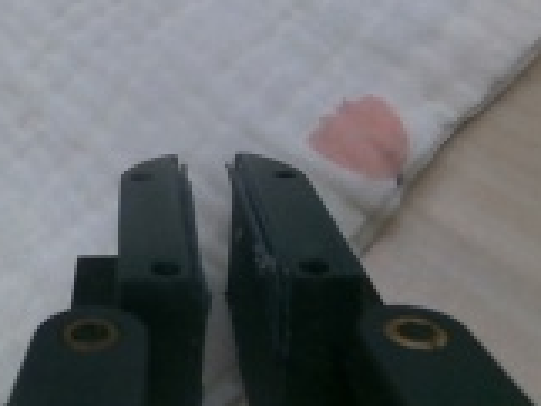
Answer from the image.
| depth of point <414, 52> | 5.0in |
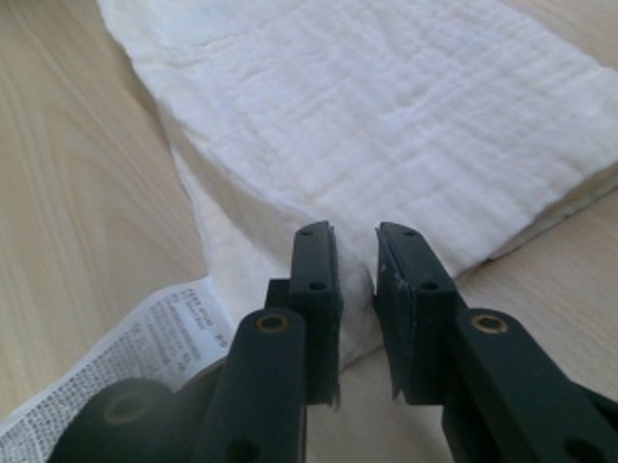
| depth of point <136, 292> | 5.5in |
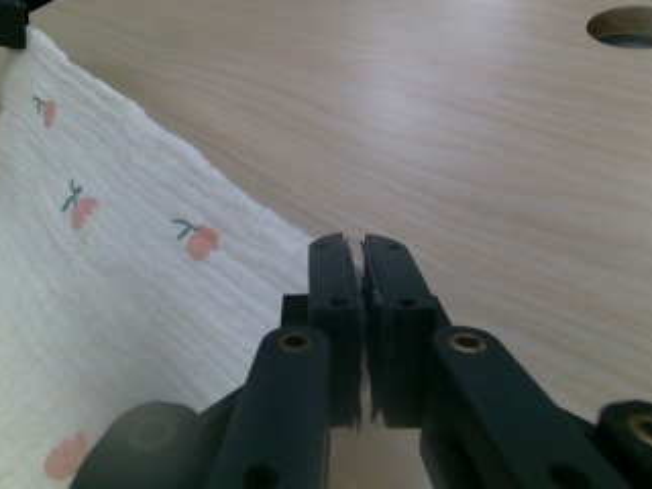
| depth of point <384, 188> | 8.3in |
